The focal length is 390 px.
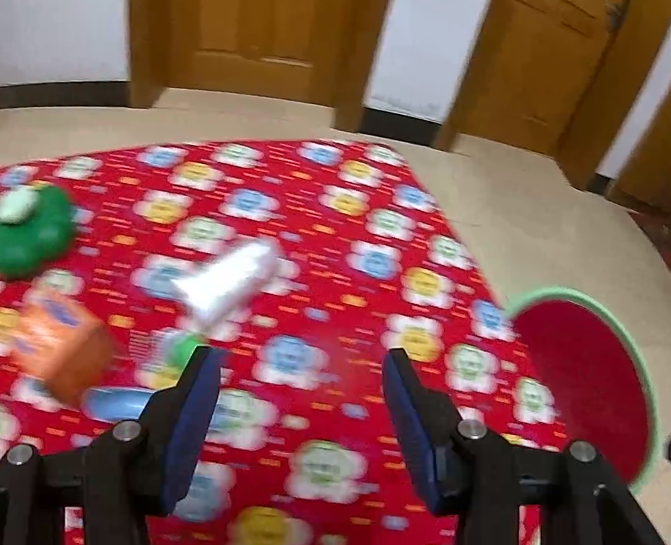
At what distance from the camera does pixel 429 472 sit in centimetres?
7.1

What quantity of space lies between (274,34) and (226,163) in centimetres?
136.5

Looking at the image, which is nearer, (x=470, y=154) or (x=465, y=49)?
(x=465, y=49)

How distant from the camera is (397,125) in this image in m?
1.530

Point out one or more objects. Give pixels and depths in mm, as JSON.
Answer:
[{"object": "worktop", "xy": [310, 469], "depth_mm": 193}]

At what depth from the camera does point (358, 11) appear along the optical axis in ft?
4.088

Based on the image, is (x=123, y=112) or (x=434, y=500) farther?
(x=123, y=112)

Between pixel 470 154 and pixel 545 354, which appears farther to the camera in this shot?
pixel 470 154

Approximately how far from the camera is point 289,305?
10.32 inches

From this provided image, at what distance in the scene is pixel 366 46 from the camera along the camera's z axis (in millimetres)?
1261

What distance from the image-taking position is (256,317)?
25.0 centimetres

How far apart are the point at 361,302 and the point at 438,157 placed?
1469mm

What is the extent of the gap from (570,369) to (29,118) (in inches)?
78.98

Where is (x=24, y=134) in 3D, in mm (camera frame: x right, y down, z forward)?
(-1290, -567, 1149)

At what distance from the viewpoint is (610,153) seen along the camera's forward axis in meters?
1.609

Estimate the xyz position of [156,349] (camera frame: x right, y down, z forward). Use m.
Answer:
(-0.110, 0.048, 0.218)

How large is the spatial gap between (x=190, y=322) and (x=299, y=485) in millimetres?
122

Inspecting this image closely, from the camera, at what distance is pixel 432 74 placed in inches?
53.25
